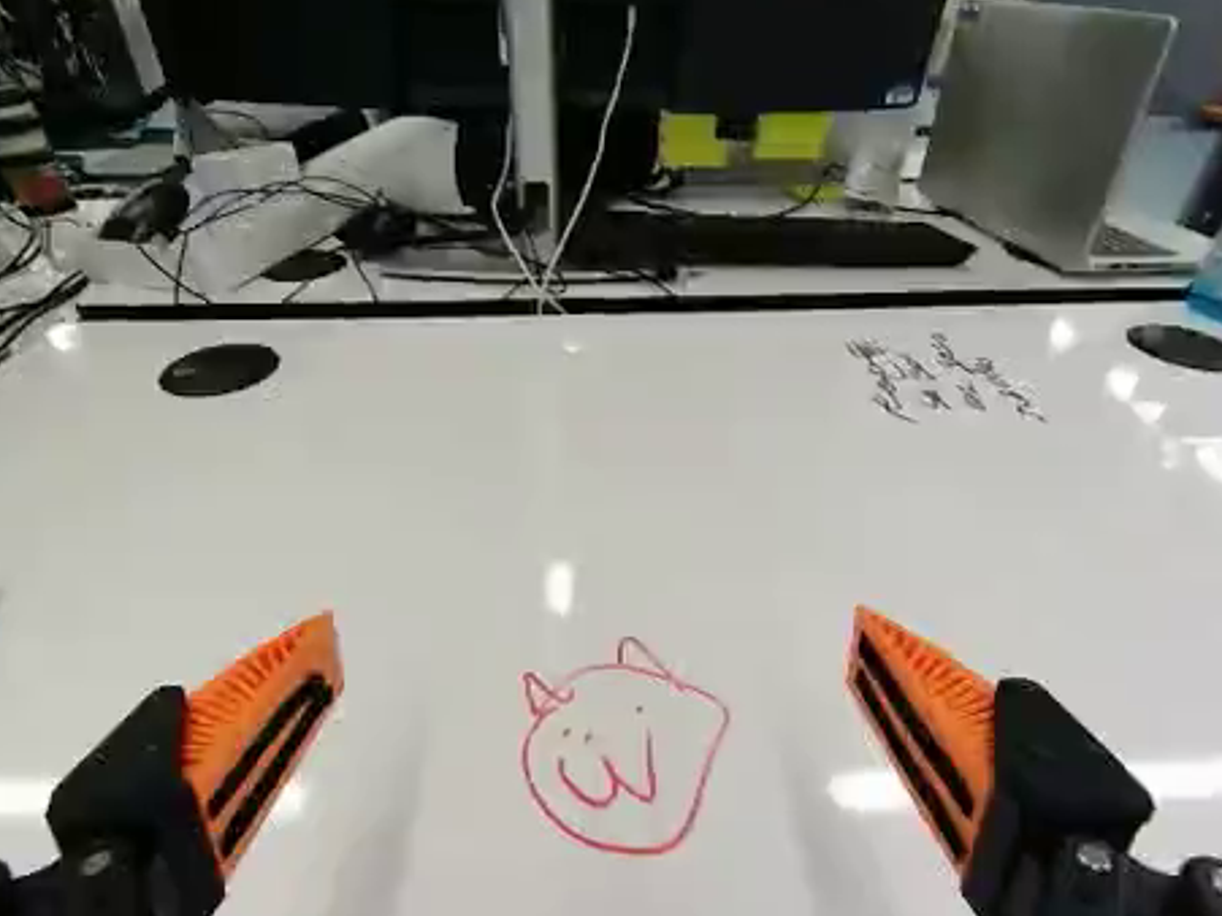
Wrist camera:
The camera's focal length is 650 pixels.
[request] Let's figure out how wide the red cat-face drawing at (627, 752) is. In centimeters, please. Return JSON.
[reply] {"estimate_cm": 8.3}
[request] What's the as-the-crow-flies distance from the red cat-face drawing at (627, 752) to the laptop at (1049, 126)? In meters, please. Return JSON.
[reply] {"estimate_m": 0.780}
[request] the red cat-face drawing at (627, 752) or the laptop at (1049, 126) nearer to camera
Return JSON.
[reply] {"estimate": "red cat-face drawing"}
